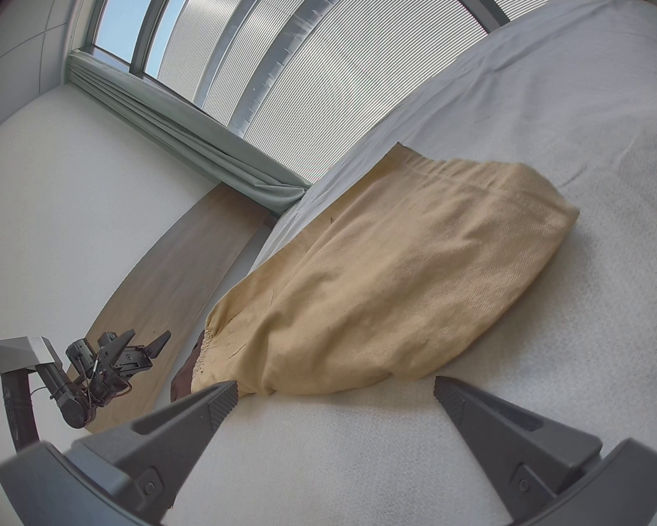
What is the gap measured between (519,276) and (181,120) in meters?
1.540

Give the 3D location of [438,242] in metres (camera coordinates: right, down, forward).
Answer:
(0.051, -0.010, 0.092)

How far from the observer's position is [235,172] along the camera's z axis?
3.748ft

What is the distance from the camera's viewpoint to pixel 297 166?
1214 millimetres

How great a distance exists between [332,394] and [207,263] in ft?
3.571

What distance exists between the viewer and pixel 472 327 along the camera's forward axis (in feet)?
0.233

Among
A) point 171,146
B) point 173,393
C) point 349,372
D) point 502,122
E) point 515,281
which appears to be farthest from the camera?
point 171,146

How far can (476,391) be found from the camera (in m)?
0.058

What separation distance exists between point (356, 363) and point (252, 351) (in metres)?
0.119

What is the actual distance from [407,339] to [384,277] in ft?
0.115

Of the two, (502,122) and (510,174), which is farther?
(502,122)

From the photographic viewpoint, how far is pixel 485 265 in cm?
7.3

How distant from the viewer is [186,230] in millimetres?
1013

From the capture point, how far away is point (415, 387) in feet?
0.269

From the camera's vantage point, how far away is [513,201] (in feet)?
0.237

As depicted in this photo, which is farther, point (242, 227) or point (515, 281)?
point (242, 227)

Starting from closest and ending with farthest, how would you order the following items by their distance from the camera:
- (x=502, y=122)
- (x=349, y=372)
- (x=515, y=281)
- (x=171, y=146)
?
(x=515, y=281) → (x=349, y=372) → (x=502, y=122) → (x=171, y=146)

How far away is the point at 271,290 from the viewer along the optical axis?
318 mm

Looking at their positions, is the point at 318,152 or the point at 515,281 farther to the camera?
the point at 318,152

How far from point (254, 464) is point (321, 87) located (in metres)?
1.299

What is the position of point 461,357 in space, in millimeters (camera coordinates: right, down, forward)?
(56, 40, 75)

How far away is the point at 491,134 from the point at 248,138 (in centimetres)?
134.5

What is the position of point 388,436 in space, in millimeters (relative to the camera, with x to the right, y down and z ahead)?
(27, 78, 77)
